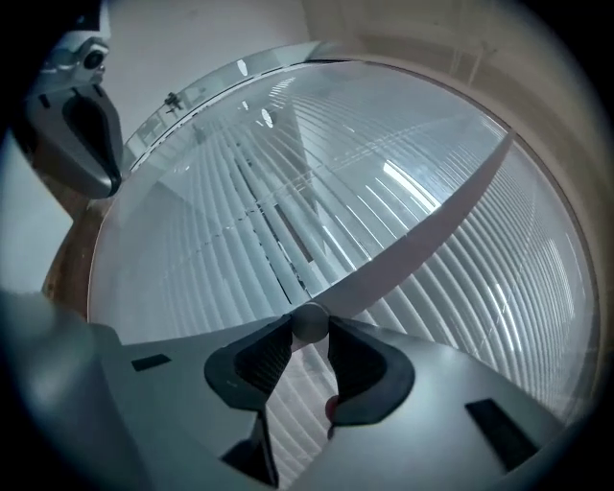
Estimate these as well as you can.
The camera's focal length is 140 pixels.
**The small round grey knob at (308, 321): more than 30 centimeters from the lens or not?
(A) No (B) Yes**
(A)

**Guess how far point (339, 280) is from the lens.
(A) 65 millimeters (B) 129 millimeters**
(B)

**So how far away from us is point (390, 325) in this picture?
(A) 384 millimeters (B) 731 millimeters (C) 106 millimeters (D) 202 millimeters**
(C)

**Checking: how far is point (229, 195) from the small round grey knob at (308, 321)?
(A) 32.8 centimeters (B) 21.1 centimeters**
(B)

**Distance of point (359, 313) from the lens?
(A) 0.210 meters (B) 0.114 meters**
(B)

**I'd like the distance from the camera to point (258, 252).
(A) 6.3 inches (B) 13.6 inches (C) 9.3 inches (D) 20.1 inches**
(A)

